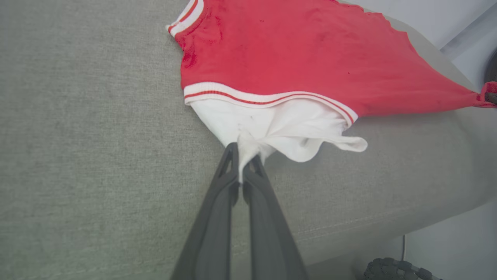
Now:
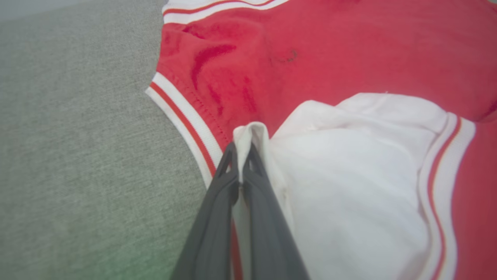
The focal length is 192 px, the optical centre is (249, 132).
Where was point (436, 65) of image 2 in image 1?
[328, 26]
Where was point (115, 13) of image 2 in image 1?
out of view
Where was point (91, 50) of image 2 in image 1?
out of view
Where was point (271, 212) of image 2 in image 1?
on the gripper
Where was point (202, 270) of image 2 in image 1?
on the gripper
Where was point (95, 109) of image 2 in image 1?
out of view
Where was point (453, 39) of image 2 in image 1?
[350, 24]
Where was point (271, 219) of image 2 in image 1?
on the gripper
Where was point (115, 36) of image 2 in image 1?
out of view
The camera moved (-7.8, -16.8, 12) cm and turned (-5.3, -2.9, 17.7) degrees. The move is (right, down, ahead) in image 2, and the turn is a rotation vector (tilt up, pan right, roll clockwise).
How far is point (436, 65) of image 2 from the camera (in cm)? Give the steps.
Same point in image 1: (328, 26)
Lens distortion: too large to triangulate
Estimated depth ≈ 15.3 cm
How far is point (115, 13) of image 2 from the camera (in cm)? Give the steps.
Same point in image 1: out of view, so can't triangulate
Estimated depth ≈ 17.9 cm
